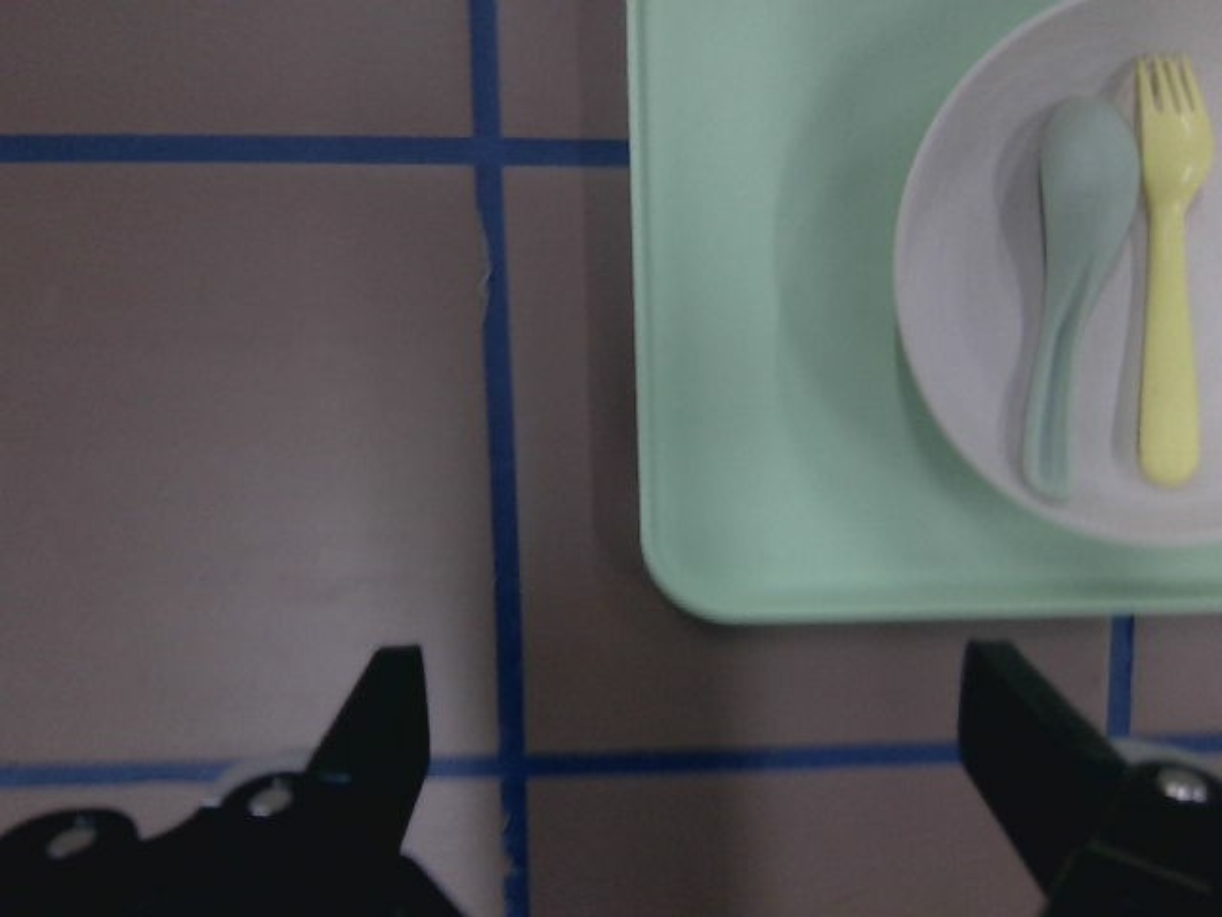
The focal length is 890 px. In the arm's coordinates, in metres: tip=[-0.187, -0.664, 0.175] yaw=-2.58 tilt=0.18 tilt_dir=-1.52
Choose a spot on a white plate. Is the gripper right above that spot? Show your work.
White plate: pixel (969, 239)
Spot straight below the gripper: (627, 533)
Offset right in the picture: about 0.128 m
Offset up in the picture: about 0.107 m
Picture right, in the arm's axes = (cos(yaw), sin(yaw)) = (cos(-2.58), sin(-2.58)) = (-0.846, -0.533)
Picture up, in the arm's axes = (-sin(yaw), cos(yaw)) = (0.533, -0.846)
Move = offset right * picture right + offset up * picture up = 0.128 * (-0.846, -0.533) + 0.107 * (0.533, -0.846) = (-0.051, -0.159) m
New position = tip + move = (-0.187, -0.664) + (-0.051, -0.159) = (-0.238, -0.823) m
Distance to move = sqrt((-0.051)^2 + (-0.159)^2) = 0.167 m
Lined up (within 0.02 m)? 0.167 >= 0.02, so no
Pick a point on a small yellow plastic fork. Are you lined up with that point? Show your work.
Small yellow plastic fork: pixel (1177, 134)
Spot straight below the gripper: (627, 533)
Offset right in the picture: about 0.200 m
Offset up in the picture: about 0.142 m
Picture right, in the arm's axes = (cos(yaw), sin(yaw)) = (cos(-2.58), sin(-2.58)) = (-0.846, -0.533)
Picture up, in the arm's axes = (-sin(yaw), cos(yaw)) = (0.533, -0.846)
Move = offset right * picture right + offset up * picture up = 0.200 * (-0.846, -0.533) + 0.142 * (0.533, -0.846) = (-0.094, -0.227) m
New position = tip + move = (-0.187, -0.664) + (-0.094, -0.227) = (-0.281, -0.891) m
Distance to move = sqrt((-0.094)^2 + (-0.227)^2) = 0.246 m
Lined up (within 0.02 m)? 0.246 >= 0.02, so no
